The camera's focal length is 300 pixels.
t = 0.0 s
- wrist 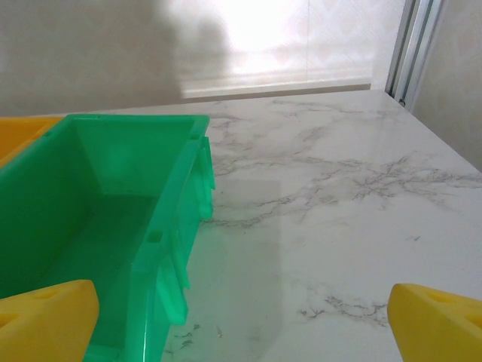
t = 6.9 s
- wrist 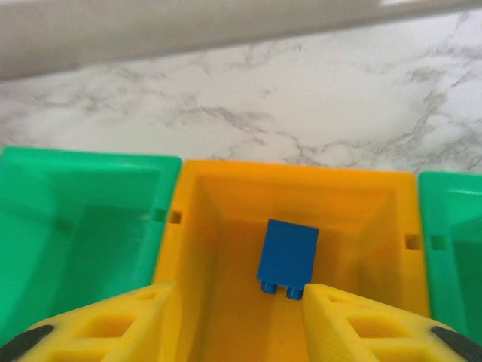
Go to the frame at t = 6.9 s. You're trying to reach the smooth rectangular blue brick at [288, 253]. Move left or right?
right
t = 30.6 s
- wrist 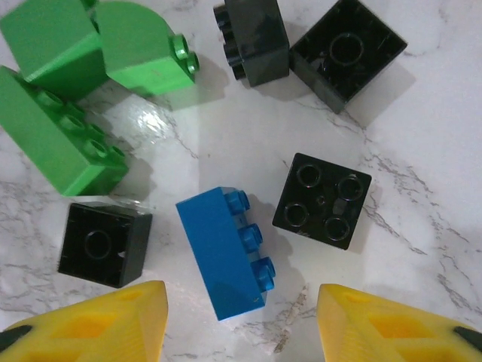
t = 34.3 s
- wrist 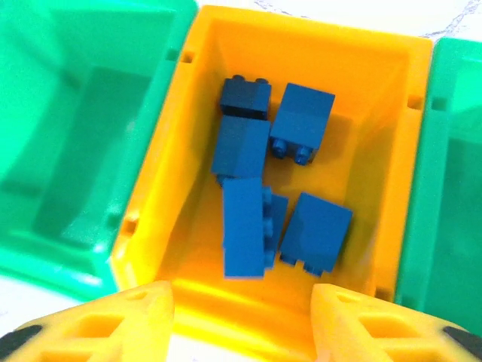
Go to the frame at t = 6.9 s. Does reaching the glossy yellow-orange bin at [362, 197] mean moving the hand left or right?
right
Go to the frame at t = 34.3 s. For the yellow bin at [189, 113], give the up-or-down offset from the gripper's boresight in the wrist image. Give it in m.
0.040 up
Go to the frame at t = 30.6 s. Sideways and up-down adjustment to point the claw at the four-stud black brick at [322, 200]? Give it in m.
0.031 to the right and 0.017 up
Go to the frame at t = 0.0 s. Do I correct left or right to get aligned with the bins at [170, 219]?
left
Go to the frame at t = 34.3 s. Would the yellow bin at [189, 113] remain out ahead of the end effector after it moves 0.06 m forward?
yes
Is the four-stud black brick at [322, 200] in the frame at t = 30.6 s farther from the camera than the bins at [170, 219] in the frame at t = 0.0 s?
no
